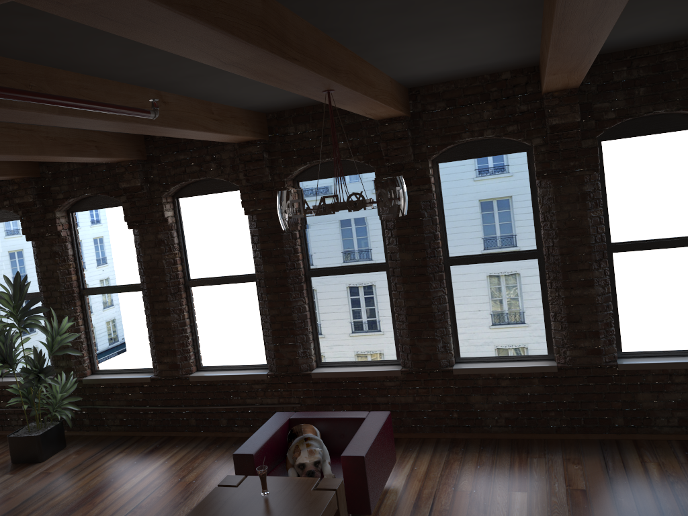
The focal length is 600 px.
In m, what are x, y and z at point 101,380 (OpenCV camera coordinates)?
(-2.85, 1.77, 7.00)

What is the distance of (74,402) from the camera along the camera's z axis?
716 cm

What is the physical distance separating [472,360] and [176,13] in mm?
4749

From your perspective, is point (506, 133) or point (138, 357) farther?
point (138, 357)

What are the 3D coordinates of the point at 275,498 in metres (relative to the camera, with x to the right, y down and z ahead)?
(-0.45, 1.77, 3.92)

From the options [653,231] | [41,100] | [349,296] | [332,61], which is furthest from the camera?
[349,296]

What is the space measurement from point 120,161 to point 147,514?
348cm

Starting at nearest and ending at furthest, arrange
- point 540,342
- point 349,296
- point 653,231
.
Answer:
point 653,231 < point 540,342 < point 349,296

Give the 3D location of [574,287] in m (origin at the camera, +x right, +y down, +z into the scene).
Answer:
(2.07, 0.52, 5.34)

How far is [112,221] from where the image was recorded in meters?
6.99

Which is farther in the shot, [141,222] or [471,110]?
[141,222]

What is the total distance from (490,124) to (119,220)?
4.32 metres

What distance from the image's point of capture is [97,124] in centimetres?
382

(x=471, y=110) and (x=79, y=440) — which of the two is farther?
(x=79, y=440)

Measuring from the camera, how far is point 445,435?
19.1 ft

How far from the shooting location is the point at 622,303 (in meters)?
5.39

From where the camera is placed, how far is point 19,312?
639 centimetres

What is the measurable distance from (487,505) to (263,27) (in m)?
3.85

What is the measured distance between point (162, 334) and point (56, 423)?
1.63m

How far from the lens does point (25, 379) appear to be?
638 centimetres

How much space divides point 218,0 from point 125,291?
549cm

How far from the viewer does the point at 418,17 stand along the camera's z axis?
326cm

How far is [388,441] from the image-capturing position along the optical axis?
4919 millimetres
